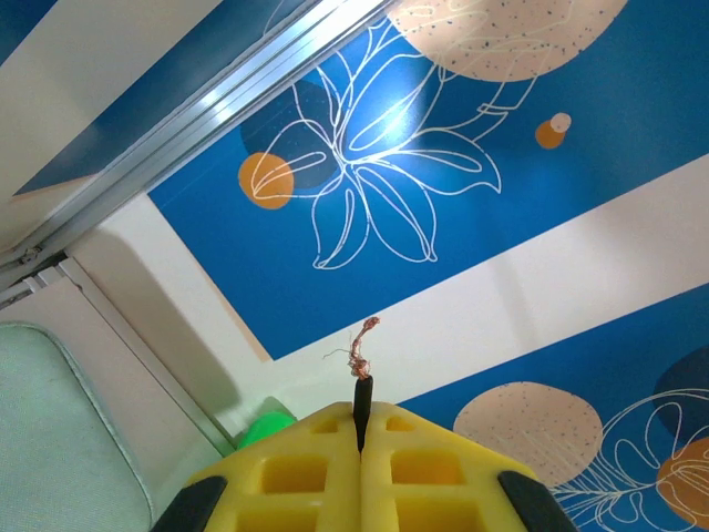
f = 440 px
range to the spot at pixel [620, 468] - 527 mm
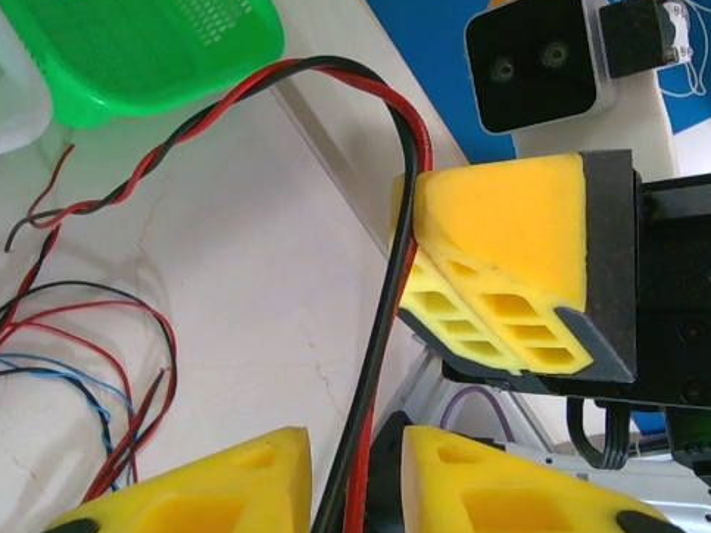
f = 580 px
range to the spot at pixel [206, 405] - 483 mm
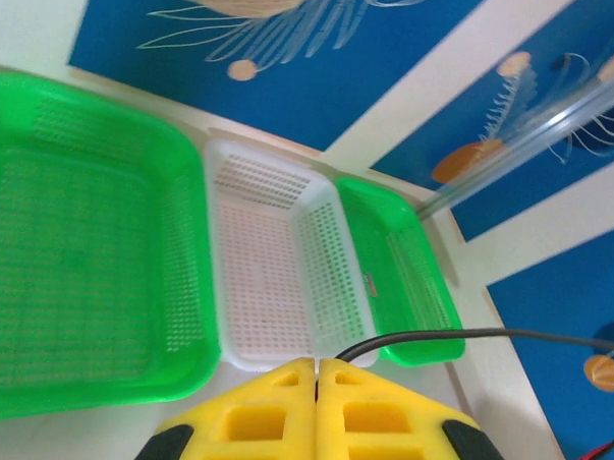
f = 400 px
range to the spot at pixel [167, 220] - 569 mm
